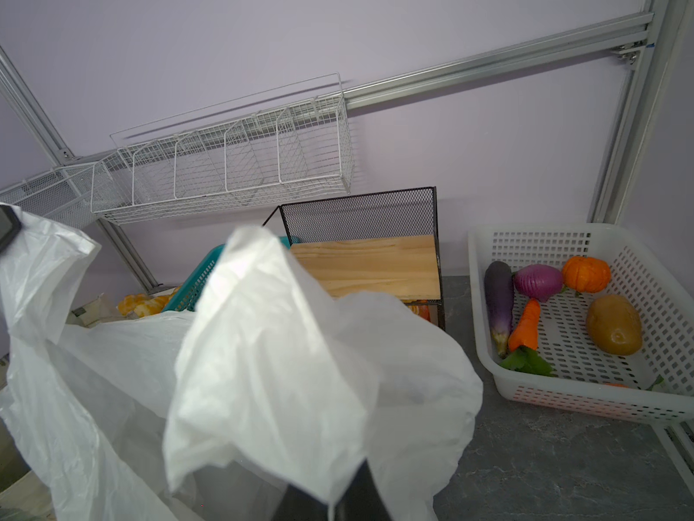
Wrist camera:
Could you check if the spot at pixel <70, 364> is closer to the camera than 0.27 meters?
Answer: yes
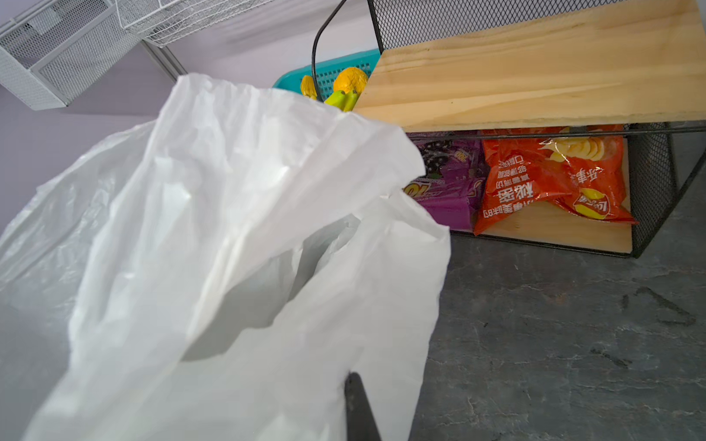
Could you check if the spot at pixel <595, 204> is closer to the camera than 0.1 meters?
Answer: no
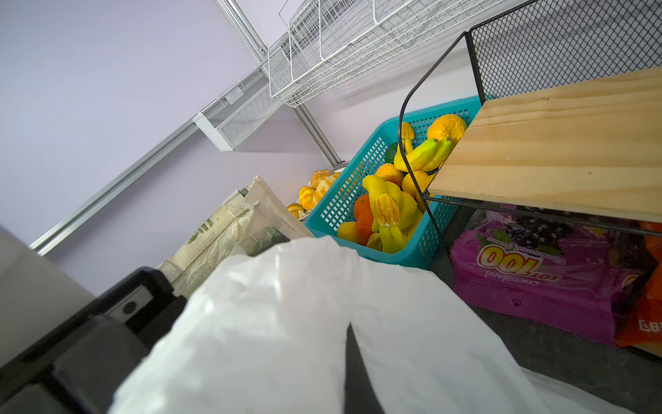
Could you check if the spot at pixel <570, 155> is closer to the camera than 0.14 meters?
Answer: no
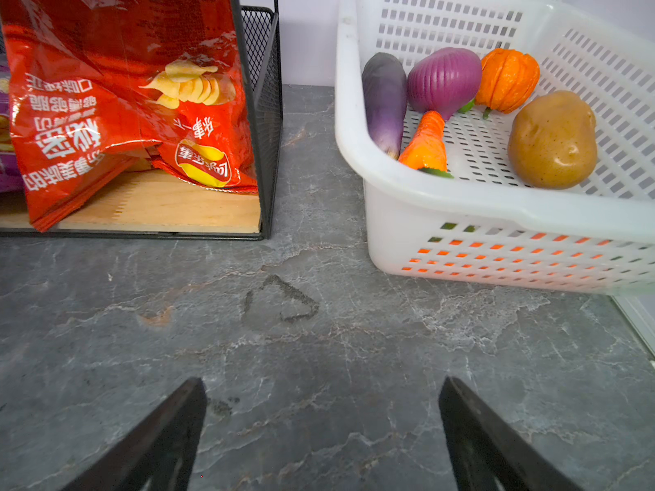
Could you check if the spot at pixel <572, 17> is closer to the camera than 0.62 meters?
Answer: yes
